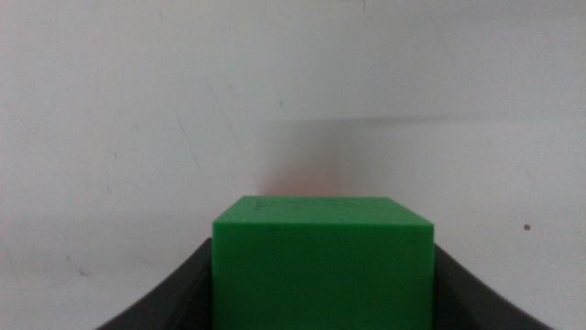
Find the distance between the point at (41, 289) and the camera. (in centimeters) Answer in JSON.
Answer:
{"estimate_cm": 22.4}
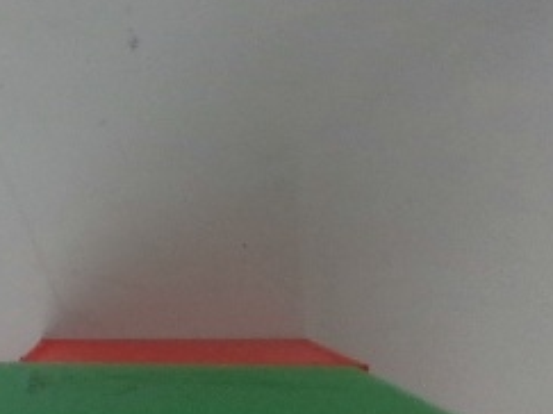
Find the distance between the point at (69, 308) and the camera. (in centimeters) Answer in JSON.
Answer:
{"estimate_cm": 17.6}
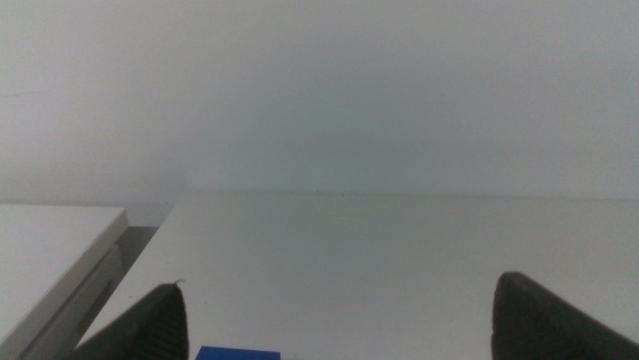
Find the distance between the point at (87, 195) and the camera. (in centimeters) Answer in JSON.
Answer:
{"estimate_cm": 68.7}
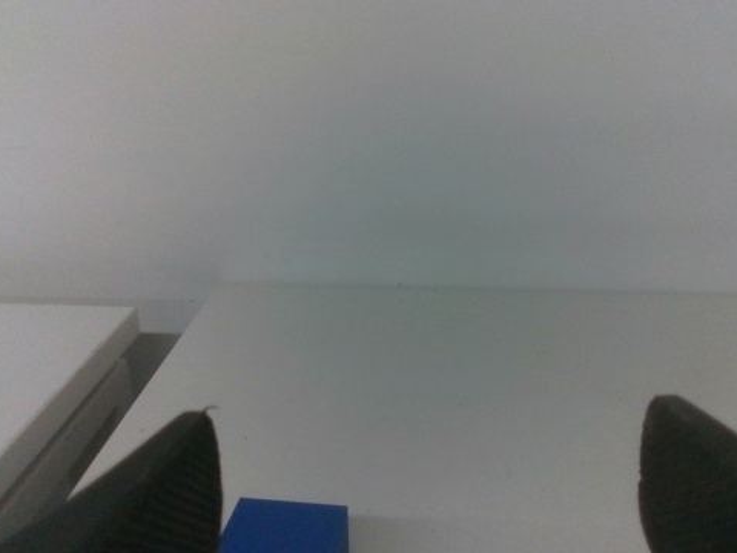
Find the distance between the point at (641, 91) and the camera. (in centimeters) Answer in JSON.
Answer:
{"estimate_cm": 56.1}
